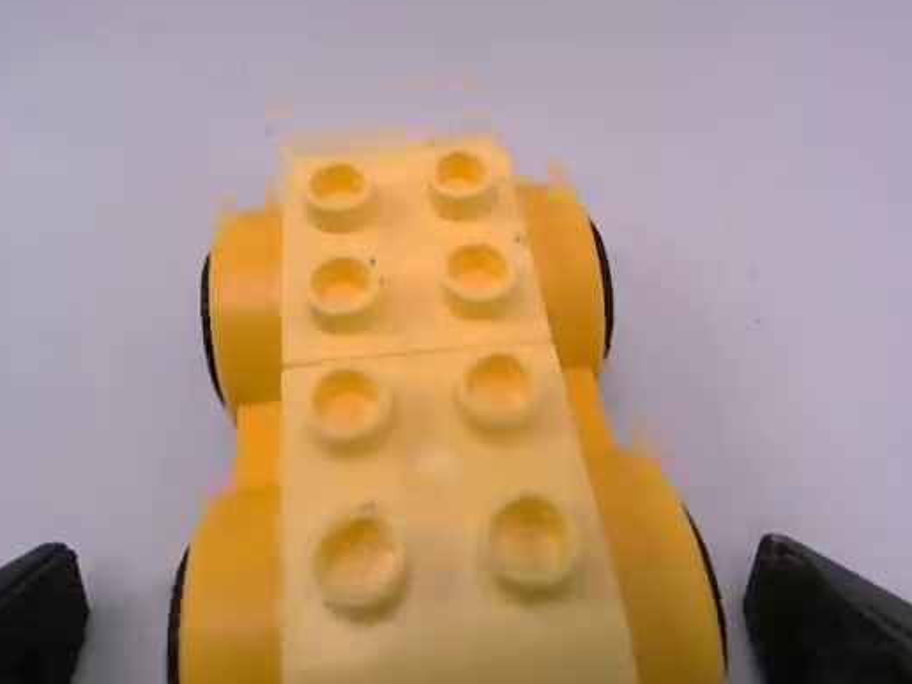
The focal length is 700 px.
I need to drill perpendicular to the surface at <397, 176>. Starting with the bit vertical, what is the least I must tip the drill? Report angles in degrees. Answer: 6
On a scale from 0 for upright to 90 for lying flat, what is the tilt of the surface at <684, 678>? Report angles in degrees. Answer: 53
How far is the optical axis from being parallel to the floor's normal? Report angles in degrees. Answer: 34
